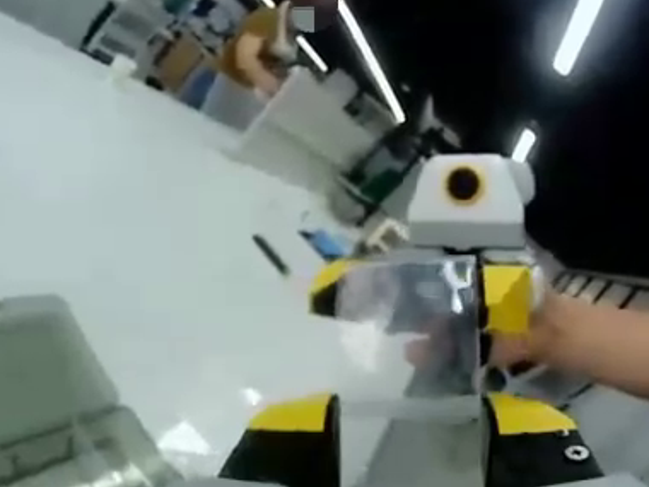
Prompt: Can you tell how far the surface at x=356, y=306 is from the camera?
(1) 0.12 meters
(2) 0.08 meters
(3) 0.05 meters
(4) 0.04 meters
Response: 1

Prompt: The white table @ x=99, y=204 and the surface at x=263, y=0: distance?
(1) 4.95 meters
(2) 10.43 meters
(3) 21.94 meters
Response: 1

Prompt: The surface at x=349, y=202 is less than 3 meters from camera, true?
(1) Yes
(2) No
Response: 1

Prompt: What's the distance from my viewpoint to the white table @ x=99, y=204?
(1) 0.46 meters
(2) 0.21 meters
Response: 1

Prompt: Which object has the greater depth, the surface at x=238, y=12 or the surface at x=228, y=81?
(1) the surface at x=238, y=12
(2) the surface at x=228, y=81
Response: 1

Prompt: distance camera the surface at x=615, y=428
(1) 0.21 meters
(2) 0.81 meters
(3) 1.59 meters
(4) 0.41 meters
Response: 3

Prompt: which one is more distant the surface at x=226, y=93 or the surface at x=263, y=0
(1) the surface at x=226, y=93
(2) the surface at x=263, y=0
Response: 2

